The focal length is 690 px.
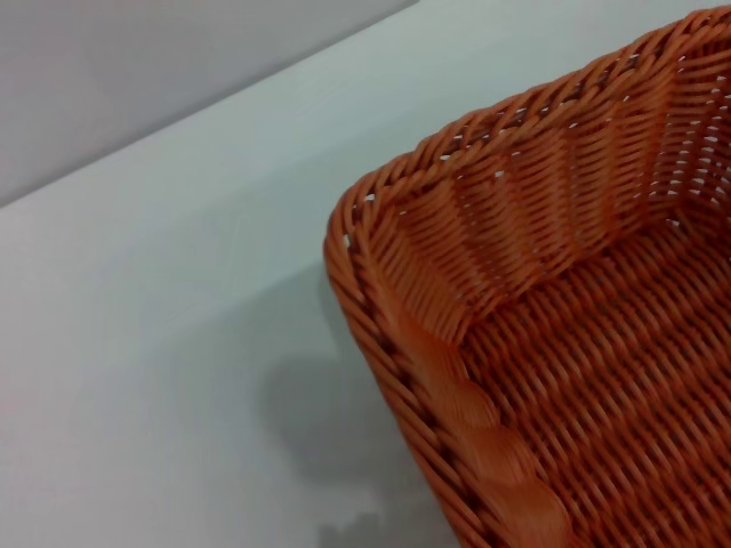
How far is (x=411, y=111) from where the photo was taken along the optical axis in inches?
15.15

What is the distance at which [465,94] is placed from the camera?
1.263 ft

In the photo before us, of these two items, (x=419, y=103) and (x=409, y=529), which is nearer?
(x=409, y=529)

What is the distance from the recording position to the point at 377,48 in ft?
1.354

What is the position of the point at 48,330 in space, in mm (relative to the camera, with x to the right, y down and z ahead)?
(-157, 27, 356)

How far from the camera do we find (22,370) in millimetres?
347

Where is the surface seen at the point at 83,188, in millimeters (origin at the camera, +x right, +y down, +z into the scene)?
(-154, -49, 393)

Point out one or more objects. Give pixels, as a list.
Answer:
- orange basket (548,344)

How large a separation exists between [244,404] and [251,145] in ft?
0.492

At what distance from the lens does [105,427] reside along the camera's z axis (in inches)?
12.78

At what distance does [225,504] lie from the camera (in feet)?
0.990

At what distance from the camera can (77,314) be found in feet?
1.173

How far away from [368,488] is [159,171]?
210 millimetres

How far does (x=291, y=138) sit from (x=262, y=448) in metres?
0.172

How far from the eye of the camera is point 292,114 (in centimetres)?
39.7

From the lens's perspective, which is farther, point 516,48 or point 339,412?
point 516,48

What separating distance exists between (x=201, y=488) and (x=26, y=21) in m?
0.220
